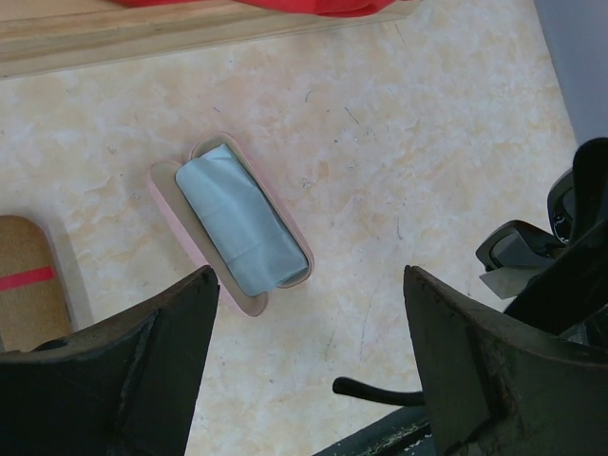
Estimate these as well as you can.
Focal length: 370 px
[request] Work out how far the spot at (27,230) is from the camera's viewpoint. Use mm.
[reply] 281 mm.
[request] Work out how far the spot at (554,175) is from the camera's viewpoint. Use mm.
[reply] 535 mm.
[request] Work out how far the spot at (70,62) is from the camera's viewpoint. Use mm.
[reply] 319 mm.
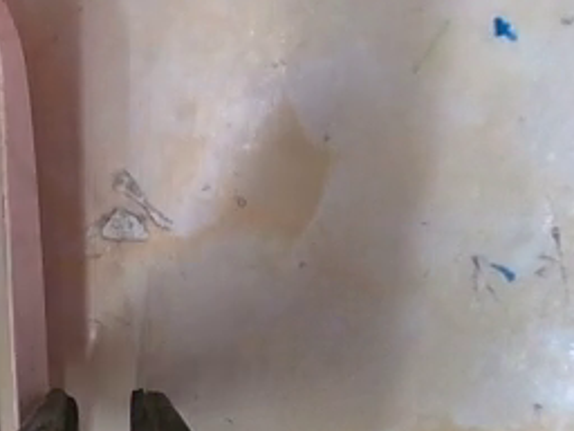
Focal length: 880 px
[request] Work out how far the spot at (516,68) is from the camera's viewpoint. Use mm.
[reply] 129 mm.
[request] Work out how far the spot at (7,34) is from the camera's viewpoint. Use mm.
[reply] 132 mm.
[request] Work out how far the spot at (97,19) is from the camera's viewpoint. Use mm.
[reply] 137 mm.
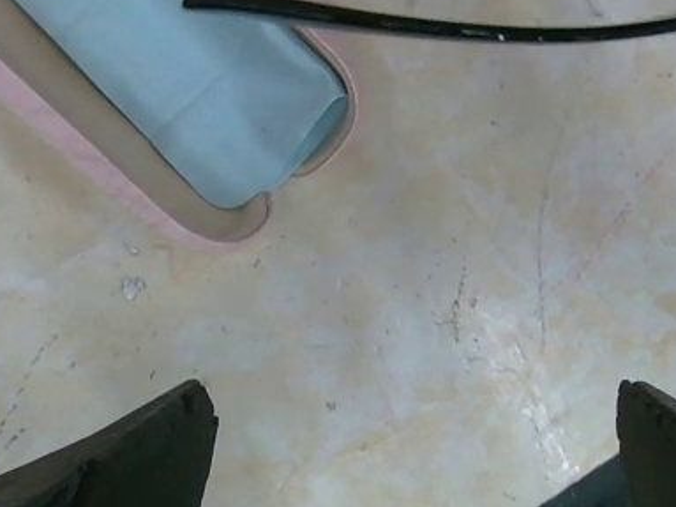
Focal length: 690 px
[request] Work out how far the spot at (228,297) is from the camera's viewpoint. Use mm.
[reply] 277 mm.
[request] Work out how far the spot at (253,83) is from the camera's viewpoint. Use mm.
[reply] 260 mm.
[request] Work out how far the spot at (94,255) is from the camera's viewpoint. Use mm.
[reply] 272 mm.
